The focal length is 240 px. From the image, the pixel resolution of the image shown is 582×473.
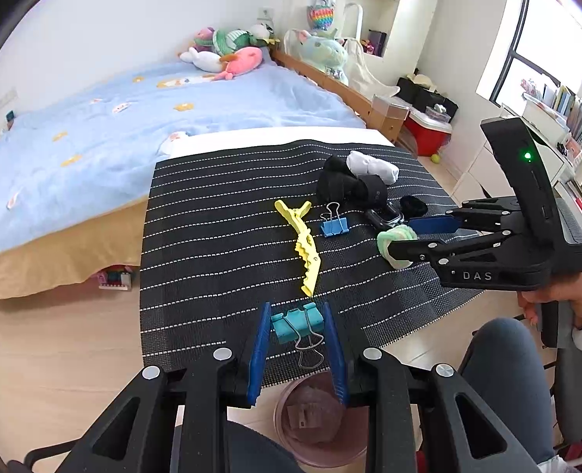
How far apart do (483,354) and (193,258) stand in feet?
1.24

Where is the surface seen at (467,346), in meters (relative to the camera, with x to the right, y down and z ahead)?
(0.666, 0.406, 0.649)

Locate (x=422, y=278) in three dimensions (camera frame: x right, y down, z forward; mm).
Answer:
(137, 42, 220)

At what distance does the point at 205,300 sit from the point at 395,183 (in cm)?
29.0

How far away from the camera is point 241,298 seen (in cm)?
18.5

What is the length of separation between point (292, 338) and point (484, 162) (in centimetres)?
106.8

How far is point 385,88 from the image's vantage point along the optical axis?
1042mm

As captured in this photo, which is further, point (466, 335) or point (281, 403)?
point (466, 335)

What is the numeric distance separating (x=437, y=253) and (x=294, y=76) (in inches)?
34.15

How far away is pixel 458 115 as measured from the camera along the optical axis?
47.67 inches

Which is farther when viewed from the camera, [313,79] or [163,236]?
[313,79]

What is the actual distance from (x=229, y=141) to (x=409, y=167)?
29.6cm

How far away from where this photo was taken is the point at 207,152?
1.032 ft

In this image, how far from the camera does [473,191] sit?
0.81 metres

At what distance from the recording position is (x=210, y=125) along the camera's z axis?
1.571 ft

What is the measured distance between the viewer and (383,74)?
4.171ft

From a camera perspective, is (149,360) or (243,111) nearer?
(149,360)

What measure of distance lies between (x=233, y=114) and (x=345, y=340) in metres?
0.58

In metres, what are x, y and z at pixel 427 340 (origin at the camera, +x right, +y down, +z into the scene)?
(0.461, 0.348, 0.659)

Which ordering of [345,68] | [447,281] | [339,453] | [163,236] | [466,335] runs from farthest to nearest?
1. [345,68]
2. [466,335]
3. [339,453]
4. [163,236]
5. [447,281]

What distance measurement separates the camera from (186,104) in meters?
0.62

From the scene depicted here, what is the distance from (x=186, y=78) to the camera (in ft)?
2.77

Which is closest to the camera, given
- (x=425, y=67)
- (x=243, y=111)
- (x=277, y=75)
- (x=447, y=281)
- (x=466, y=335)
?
(x=447, y=281)
